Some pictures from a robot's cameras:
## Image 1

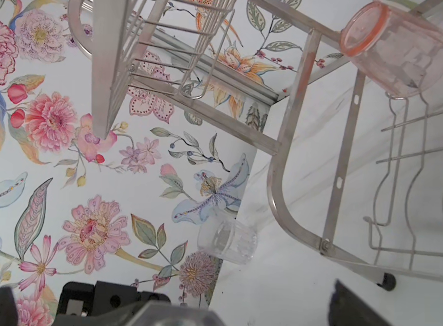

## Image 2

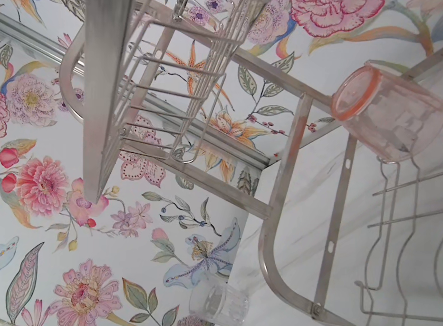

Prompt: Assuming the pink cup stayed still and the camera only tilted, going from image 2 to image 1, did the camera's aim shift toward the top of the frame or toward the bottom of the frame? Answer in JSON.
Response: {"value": "toward the bottom of the frame"}

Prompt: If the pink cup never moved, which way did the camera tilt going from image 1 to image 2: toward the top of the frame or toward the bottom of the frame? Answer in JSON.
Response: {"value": "toward the top of the frame"}

